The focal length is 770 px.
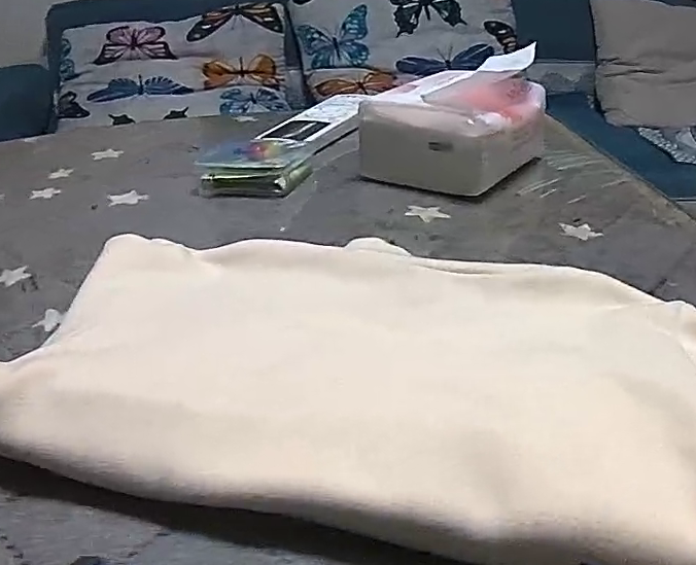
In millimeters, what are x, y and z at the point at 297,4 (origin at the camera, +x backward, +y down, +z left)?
(-1987, -760, 135)

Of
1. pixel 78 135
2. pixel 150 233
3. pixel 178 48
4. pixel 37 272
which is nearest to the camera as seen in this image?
pixel 37 272

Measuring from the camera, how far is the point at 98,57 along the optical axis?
6.314ft

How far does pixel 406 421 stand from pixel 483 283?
10.7cm

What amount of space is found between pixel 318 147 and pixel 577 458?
0.384 metres

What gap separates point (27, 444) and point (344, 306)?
128 millimetres

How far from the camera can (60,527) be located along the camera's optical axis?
0.216m

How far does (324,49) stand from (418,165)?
5.274ft

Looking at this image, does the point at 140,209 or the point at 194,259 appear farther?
the point at 140,209

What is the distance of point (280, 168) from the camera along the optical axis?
1.565 feet

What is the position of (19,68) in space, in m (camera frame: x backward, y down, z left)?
(-1.851, -0.590, 0.862)

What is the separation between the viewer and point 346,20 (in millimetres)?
1980

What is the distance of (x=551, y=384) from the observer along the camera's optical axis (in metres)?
0.233

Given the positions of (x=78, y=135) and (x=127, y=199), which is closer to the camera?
(x=127, y=199)

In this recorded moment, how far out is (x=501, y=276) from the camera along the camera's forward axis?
0.312 meters

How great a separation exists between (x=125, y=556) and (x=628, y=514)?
0.466 feet

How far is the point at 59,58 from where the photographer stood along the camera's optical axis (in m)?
1.944

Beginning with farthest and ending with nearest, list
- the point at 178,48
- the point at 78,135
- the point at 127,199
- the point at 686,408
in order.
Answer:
the point at 178,48
the point at 78,135
the point at 127,199
the point at 686,408

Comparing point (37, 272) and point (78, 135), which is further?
point (78, 135)

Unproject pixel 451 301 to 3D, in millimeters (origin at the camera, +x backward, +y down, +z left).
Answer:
(-298, 7, -40)

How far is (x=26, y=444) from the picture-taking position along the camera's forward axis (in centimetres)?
22.6

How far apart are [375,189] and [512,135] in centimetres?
9.4

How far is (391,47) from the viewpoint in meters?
1.988
